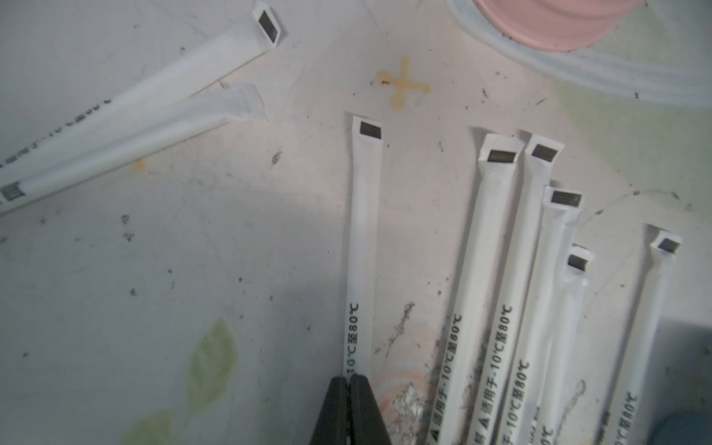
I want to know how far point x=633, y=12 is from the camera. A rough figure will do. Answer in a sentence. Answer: The distance between the lens and point x=633, y=12 is 12 centimetres.
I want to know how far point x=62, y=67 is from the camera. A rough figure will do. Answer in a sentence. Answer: The distance between the lens and point x=62, y=67 is 10 centimetres.
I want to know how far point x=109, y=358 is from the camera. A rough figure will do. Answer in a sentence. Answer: The distance between the lens and point x=109, y=358 is 9 centimetres.
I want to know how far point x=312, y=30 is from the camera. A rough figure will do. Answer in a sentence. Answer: The distance between the lens and point x=312, y=30 is 11 centimetres.
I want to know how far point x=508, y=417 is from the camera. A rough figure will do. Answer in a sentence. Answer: The distance between the lens and point x=508, y=417 is 10 centimetres.
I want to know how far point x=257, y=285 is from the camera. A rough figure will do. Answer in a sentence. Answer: The distance between the lens and point x=257, y=285 is 10 centimetres.
